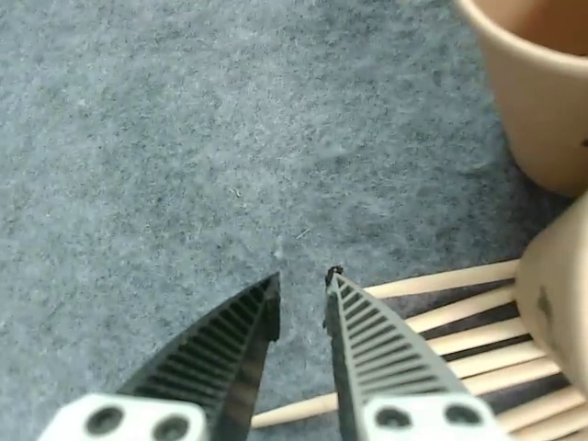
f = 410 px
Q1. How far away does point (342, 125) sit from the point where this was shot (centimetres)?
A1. 17.0 centimetres

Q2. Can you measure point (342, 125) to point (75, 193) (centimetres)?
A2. 13.1 centimetres

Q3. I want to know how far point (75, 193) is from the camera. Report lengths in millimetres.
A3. 201 millimetres

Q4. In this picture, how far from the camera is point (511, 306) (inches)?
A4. 5.6 inches

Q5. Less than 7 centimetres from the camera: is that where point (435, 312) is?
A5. No

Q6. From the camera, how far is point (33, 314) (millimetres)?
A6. 194 millimetres

